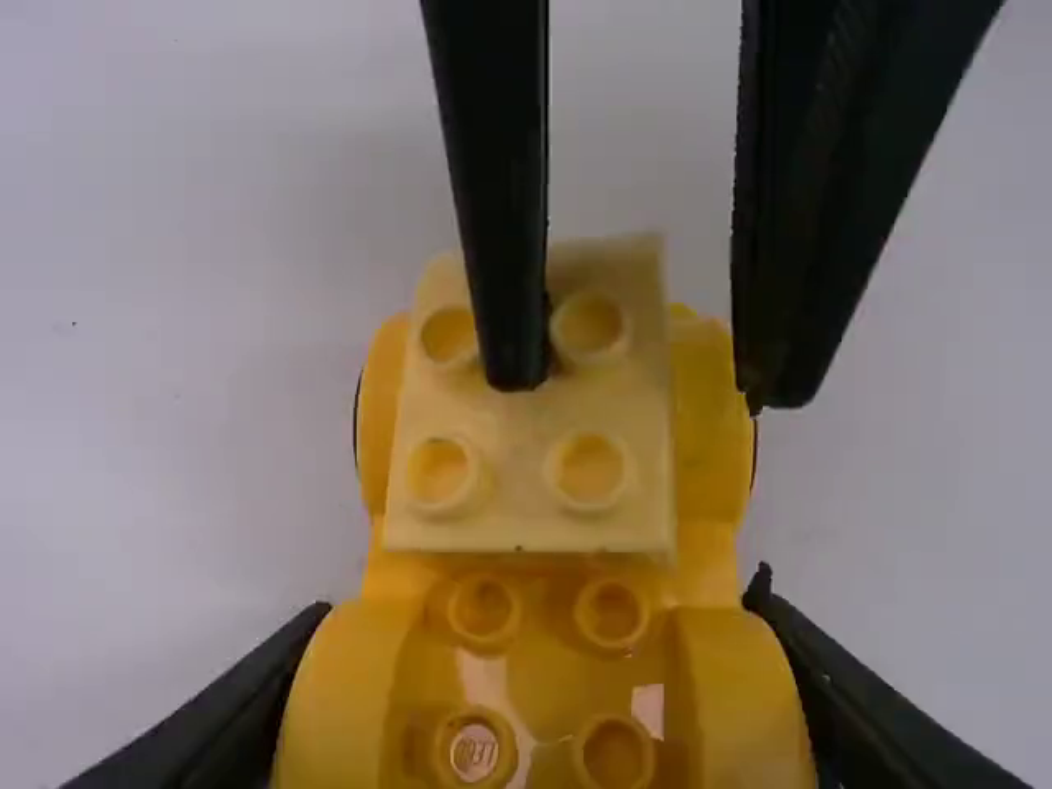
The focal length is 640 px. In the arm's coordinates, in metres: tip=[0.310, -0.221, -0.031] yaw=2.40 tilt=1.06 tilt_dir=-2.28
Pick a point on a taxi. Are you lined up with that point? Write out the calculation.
Taxi: at (551, 594)
Where the gripper would land, going straight down: (543, 633)
Gap right in the image ≈ 0.003 m
Gap up in the image ≈ 0.000 m
Image right, in the arm's axes = (cos(yaw), sin(yaw)) = (cos(2.40), sin(2.40)) = (-0.737, 0.675)
Image up, in the arm's axes = (-sin(yaw), cos(yaw)) = (-0.675, -0.737)
Move = gap right · image right + gap up · image up = 0.003 · (-0.737, 0.675) + 0.000 · (-0.675, -0.737) = (-0.002, 0.002) m
Goal = tip + move = (0.310, -0.221) + (-0.002, 0.002) = (0.308, -0.219) m
Distance to move = √((-0.002)² + 0.002²) = 0.003 m
Lined up (within 0.02 m)? 0.003 < 0.02, so yes
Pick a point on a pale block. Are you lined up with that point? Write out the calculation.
Pale block: at (633, 413)
Where the gripper would land, going straight down: (543, 633)
Gap right in the image ≈ 0.013 m
Gap up in the image ≈ 0.015 m
Image right, in the arm's axes = (cos(yaw), sin(yaw)) = (cos(2.40), sin(2.40)) = (-0.737, 0.675)
Image up, in the arm's axes = (-sin(yaw), cos(yaw)) = (-0.675, -0.737)
Move = gap right · image right + gap up · image up = 0.013 · (-0.737, 0.675) + 0.015 · (-0.675, -0.737) = (-0.020, -0.002) m
Goal = tip + move = (0.310, -0.221) + (-0.020, -0.002) = (0.290, -0.223) m
Distance to move = √((-0.020)² + (-0.002)²) = 0.02010 m
Lined up (within 0.02 m)? 0.02010 ≥ 0.02, so no
